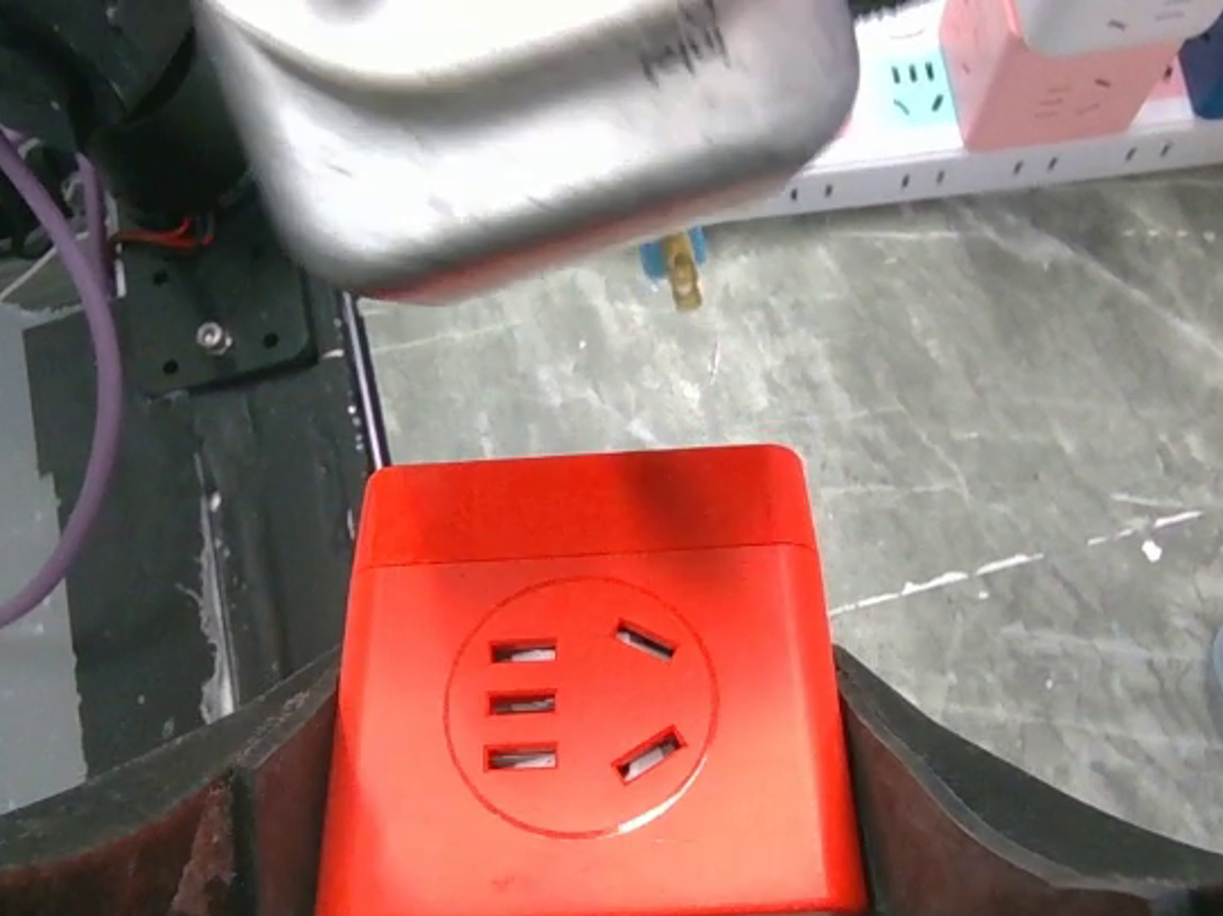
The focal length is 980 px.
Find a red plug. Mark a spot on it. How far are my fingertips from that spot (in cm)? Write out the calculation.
Where the fingertips would meet: pixel (602, 660), depth ≈ 14.9 cm
Red plug: pixel (592, 811), depth ≈ 10.7 cm
Forward = object depth − fingertip depth = 10.7 − 14.9 = -4.2 cm
Right of the fingertips ≈ 0.0 cm
Down from the fingertips ≈ 1.1 cm
Total distance = √(forward² + right² + down²) = √((-4.2)² + 0.0² + 1.1²) = 4.3 cm
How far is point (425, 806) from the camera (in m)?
0.109
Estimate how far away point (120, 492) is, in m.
0.369
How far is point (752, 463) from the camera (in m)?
0.127
